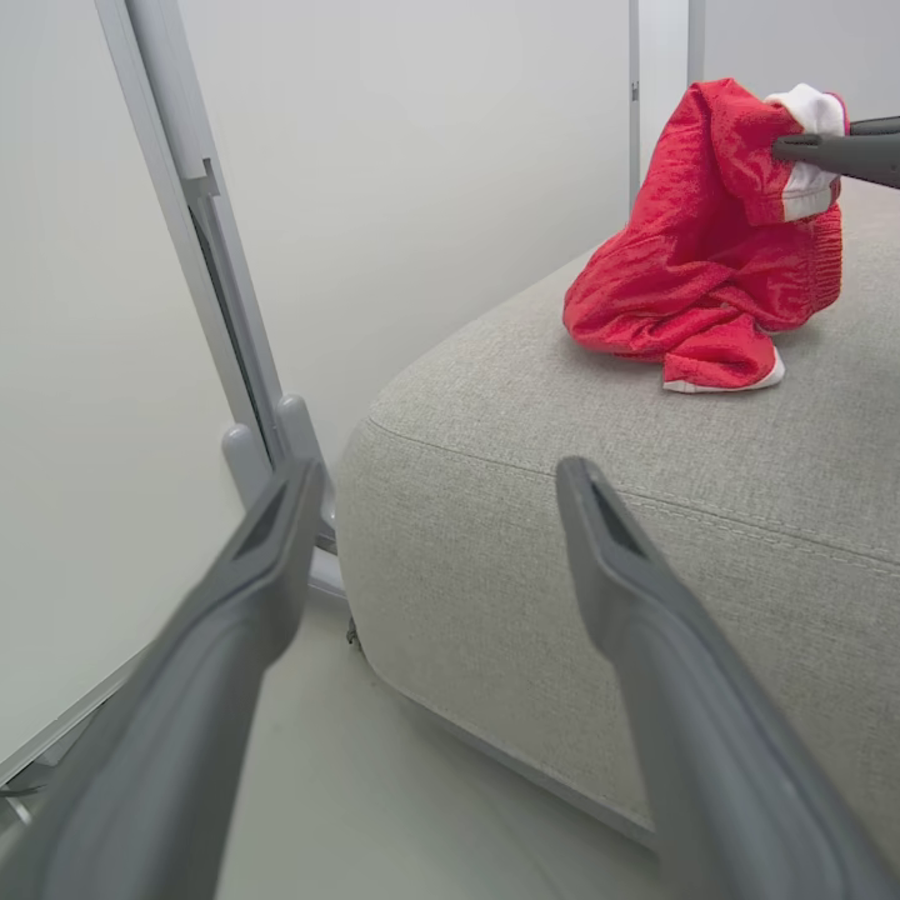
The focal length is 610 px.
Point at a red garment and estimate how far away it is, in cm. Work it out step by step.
Location: (715, 273)
Opposite edges: (644, 182), (835, 296)
Size in pixels = sqrt((835 - 644)^2 + (296 - 182)^2) = 222 px
True size ≈ 12.3 cm
Distance from the camera = focal length * true size / size in pixels = 610 * 12.3 / 222 = 33.8 cm
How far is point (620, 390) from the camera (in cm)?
35.2
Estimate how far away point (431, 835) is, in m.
0.490
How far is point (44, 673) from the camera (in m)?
0.530
